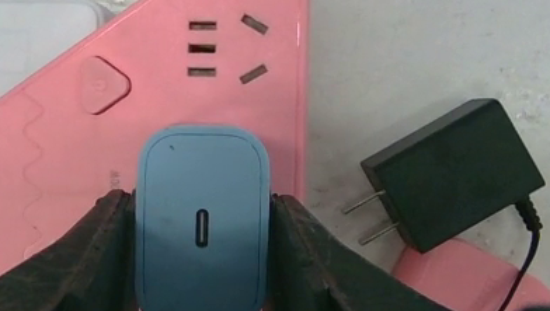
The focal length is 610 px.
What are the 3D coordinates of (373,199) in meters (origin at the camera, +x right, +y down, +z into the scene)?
(0.037, 0.016, 0.237)

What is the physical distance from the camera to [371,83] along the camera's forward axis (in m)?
0.234

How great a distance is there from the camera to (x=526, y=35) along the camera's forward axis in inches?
9.30

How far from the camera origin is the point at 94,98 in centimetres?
16.1

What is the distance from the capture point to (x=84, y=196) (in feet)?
0.538

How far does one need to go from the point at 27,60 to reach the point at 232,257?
0.360 feet

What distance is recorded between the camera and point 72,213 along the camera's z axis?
0.165m

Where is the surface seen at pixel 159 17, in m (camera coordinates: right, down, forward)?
(-0.032, -0.038, 0.163)

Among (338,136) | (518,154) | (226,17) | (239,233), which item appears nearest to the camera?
(239,233)

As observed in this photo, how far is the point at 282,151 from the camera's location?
167 mm

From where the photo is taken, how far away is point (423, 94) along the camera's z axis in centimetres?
23.5

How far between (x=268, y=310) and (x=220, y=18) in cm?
7.7

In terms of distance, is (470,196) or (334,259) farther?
(470,196)

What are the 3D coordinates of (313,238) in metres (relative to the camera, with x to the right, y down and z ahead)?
(0.006, 0.015, 0.109)

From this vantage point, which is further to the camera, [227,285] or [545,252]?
[545,252]

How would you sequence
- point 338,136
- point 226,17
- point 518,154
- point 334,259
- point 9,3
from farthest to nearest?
point 338,136, point 518,154, point 9,3, point 226,17, point 334,259

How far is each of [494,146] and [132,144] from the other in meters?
0.122

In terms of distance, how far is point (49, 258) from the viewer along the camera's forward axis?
0.096 metres

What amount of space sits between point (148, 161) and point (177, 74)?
1.66 inches

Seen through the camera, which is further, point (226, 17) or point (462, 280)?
point (462, 280)

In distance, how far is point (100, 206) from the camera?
126mm

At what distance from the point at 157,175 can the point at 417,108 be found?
134mm

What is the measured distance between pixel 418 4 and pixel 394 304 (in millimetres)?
173
